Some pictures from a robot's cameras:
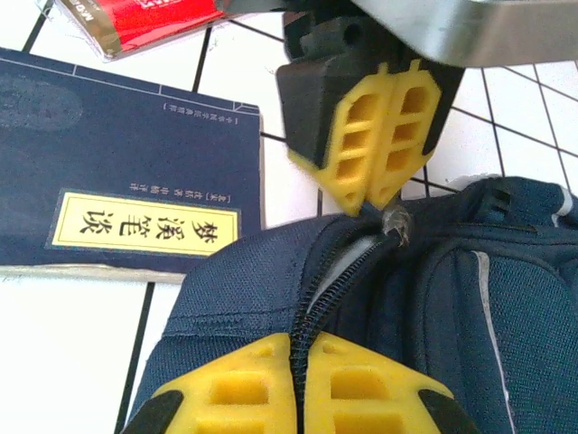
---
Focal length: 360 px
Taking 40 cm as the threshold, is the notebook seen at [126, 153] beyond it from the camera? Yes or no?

No.

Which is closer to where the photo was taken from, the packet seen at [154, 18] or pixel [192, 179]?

Pixel [192, 179].

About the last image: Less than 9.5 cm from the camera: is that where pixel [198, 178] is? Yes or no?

No.

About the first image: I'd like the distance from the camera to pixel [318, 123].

11.6 cm.

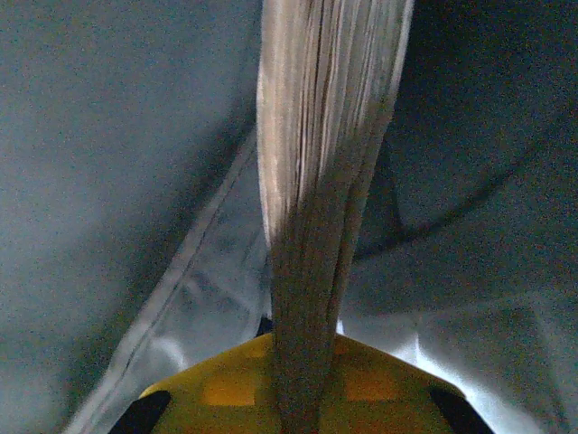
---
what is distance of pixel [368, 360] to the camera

7.3 cm.

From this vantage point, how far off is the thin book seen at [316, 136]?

6.5 cm.

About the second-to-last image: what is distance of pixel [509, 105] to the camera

40.3 cm.

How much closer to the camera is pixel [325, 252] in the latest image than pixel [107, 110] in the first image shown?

14.5 cm.

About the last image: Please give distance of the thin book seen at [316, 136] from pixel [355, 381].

4.7 cm.

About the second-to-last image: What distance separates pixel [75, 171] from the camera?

19.4 cm.

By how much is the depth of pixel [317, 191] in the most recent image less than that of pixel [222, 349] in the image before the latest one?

3.6 cm.

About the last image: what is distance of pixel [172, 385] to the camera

6.6 cm.

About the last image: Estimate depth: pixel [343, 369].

7.1 cm.

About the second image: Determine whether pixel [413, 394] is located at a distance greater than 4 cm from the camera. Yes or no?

Yes.

